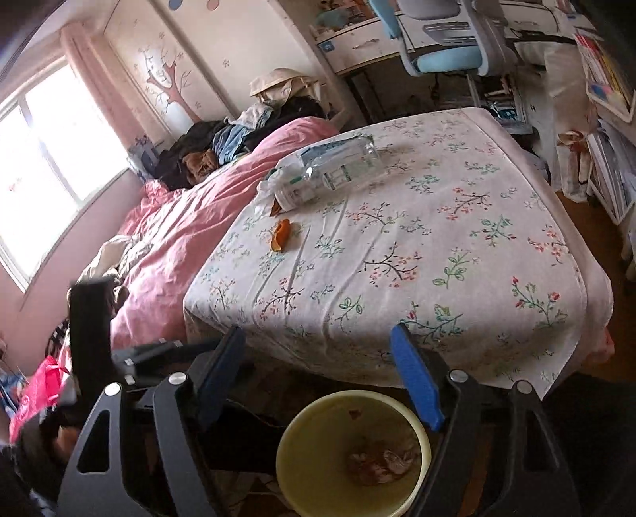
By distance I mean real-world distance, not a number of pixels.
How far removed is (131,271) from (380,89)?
5.612 ft

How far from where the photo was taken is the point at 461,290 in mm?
154

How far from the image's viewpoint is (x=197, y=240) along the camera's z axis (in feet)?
1.51

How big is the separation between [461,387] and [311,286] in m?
0.18

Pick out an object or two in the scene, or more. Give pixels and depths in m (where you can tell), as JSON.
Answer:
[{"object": "flowered sheet", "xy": [456, 259], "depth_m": 0.175}, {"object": "white crumpled wrapper", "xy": [266, 186], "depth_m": 0.340}, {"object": "orange peel", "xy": [280, 235], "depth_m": 0.321}, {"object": "yellow bin", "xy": [292, 437], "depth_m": 0.309}, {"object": "red bag", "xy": [38, 390]}, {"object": "clear plastic bottle", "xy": [338, 167]}]

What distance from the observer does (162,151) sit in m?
1.40

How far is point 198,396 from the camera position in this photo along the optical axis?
65mm

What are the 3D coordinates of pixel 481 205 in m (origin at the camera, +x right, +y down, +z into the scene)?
(0.162, -0.061, 0.197)

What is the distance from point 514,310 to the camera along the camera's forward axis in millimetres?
122

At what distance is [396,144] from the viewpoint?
388mm

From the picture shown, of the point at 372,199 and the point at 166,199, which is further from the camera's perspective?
the point at 166,199

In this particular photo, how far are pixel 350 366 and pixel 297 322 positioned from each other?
105 millimetres

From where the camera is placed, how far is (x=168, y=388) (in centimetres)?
6.2

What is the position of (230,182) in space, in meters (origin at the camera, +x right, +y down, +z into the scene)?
(-0.224, -0.219, 0.578)

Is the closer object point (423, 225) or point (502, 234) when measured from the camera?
point (502, 234)

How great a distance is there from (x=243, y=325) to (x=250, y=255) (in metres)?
0.11

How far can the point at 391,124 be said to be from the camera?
0.47m

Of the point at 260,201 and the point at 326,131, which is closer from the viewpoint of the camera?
the point at 260,201
